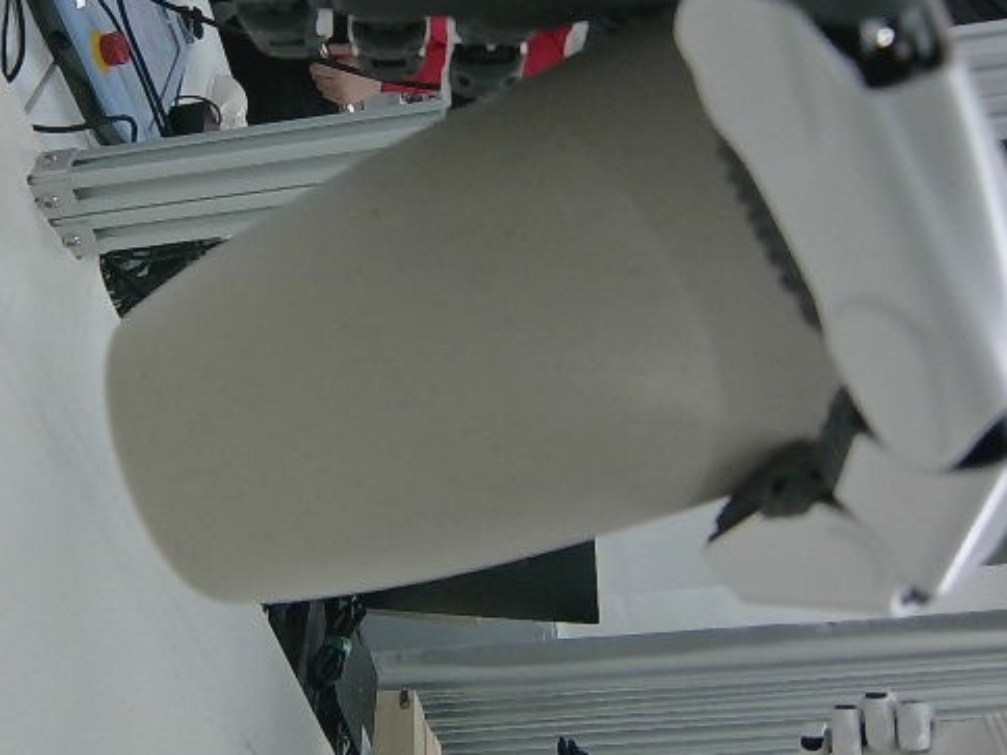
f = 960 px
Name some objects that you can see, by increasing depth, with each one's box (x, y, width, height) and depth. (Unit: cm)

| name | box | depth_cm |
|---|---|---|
| aluminum profile beam | [27, 100, 418, 158] | 57.7 |
| red emergency stop button | [96, 31, 35, 36] | 81.8 |

